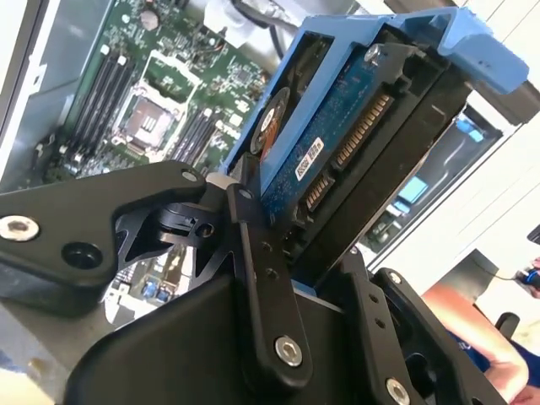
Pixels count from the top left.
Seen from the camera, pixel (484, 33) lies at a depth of 7.3 centimeters.
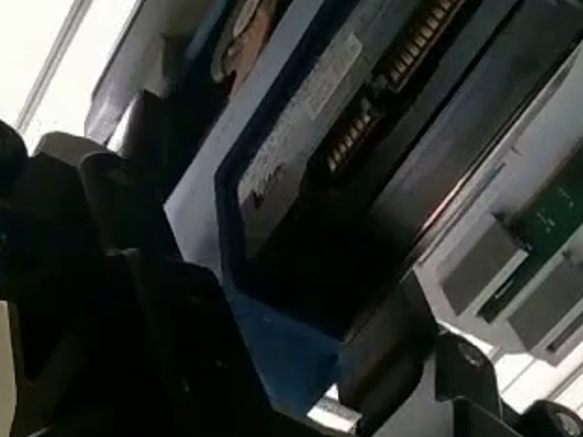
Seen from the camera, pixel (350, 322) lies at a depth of 10.5 centimeters.
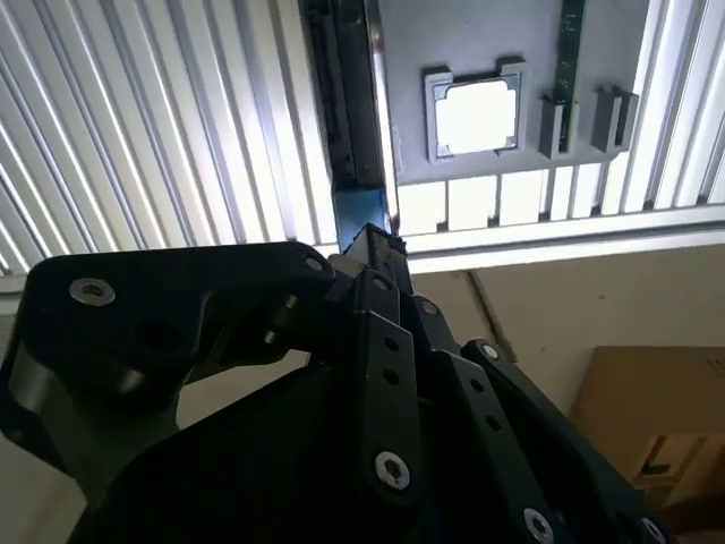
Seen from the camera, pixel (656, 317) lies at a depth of 142.3 centimeters.
